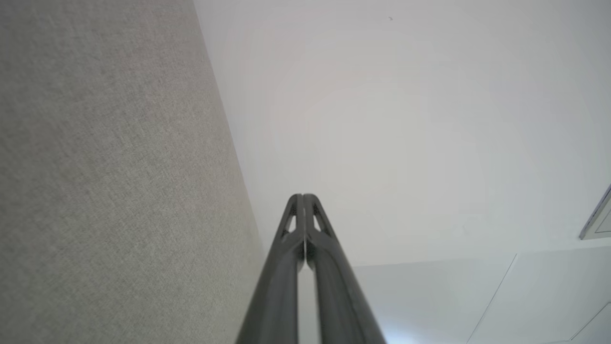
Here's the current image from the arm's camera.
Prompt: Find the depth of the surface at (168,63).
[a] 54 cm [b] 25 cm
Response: b

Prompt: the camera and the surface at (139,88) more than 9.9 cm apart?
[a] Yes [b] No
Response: a

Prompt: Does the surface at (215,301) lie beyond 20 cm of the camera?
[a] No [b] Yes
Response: b

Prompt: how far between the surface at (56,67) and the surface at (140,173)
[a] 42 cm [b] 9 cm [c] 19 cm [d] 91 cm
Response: b

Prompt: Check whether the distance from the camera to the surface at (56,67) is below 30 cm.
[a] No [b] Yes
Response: b

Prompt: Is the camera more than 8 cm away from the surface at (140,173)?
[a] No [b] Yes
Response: b

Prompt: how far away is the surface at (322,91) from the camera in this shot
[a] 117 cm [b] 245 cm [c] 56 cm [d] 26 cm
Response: c

